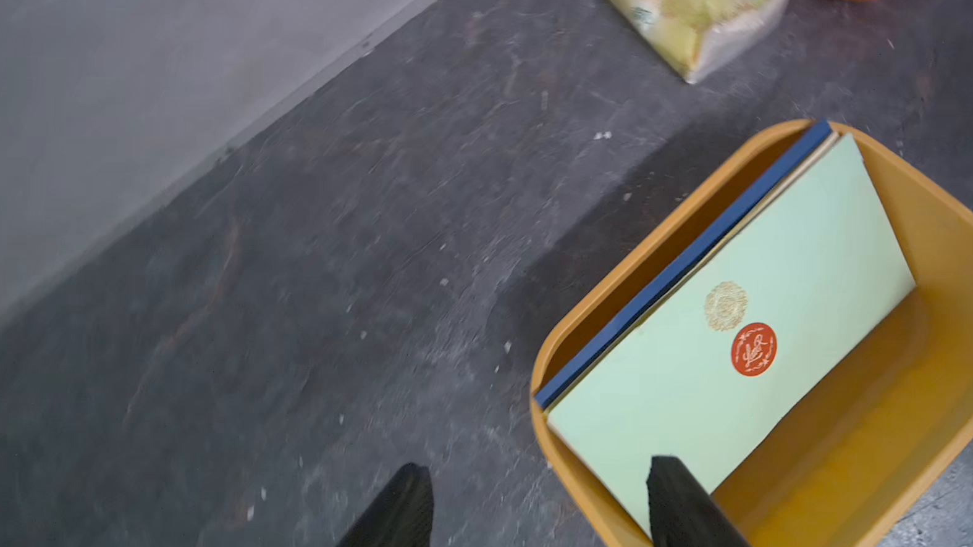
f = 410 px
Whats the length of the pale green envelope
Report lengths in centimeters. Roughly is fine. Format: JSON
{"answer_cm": 22}
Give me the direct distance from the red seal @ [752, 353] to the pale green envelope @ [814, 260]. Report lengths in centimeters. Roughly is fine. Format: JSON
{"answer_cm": 6}
